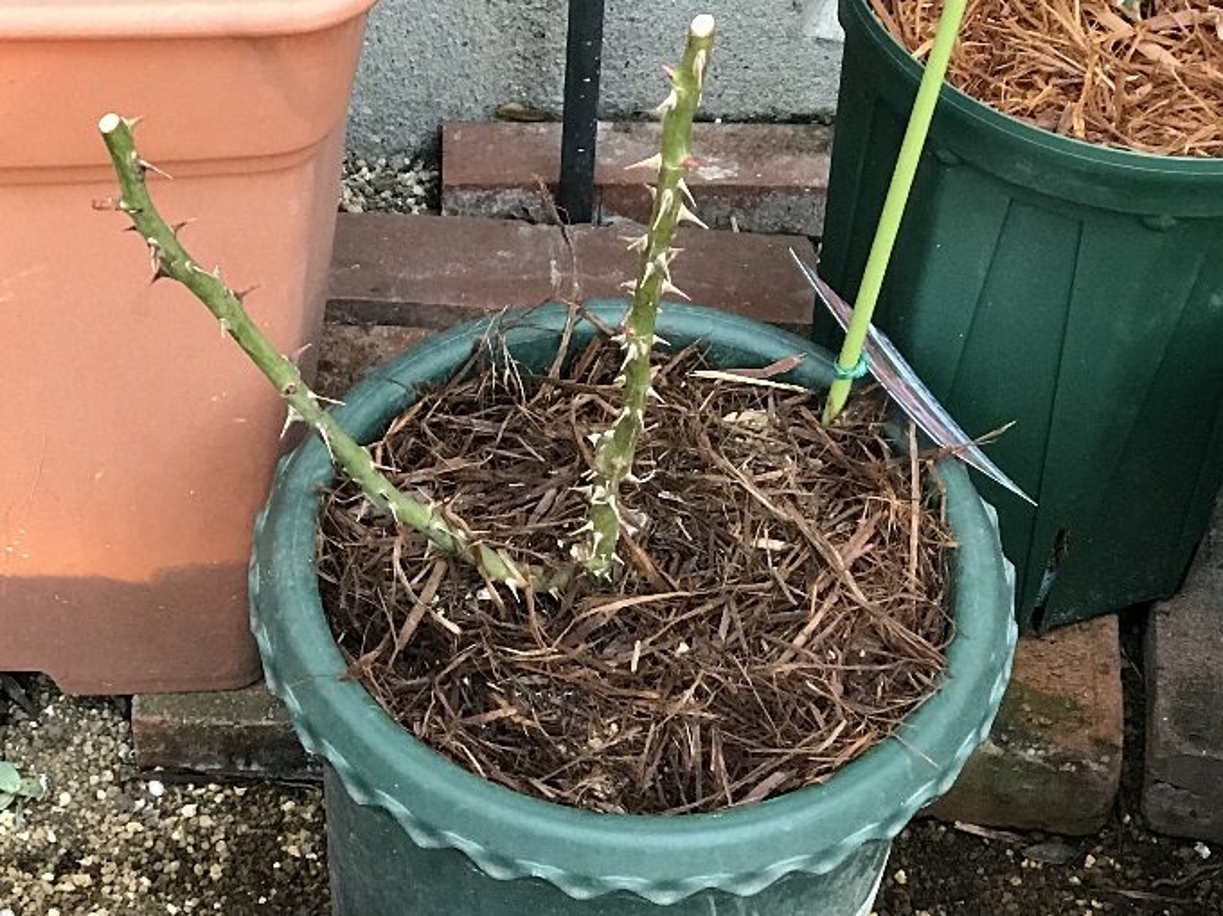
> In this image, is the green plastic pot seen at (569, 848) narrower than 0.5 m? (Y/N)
Y.
